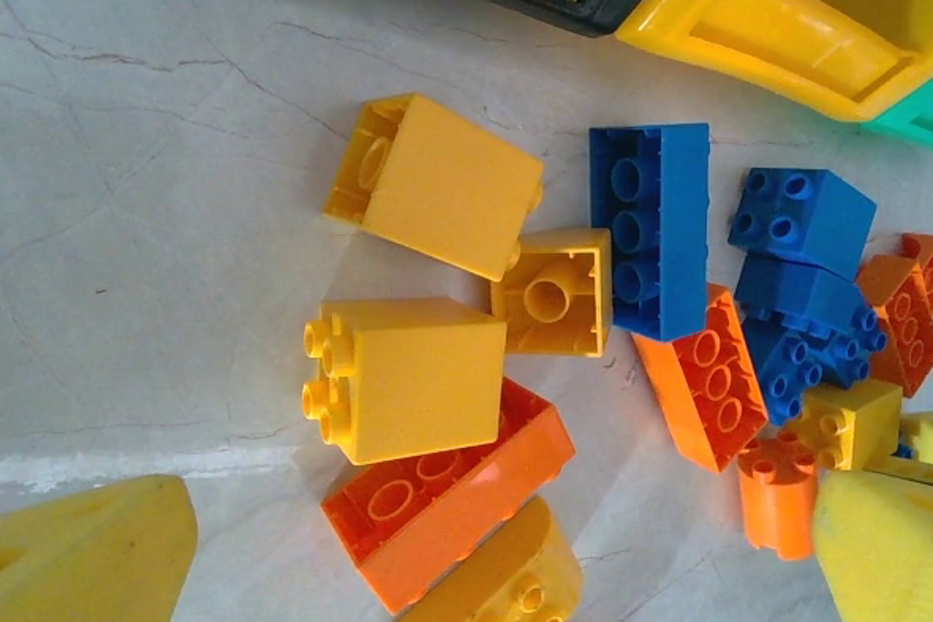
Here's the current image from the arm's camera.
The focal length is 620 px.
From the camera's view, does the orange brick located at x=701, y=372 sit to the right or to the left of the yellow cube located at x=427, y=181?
right
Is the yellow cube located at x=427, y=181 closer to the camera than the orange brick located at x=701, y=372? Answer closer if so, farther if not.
closer
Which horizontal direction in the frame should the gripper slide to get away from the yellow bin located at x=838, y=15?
left
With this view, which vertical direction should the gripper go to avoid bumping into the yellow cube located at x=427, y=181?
down
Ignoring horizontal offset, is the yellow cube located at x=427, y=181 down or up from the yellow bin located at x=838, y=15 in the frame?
down
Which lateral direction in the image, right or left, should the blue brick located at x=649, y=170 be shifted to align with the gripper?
left
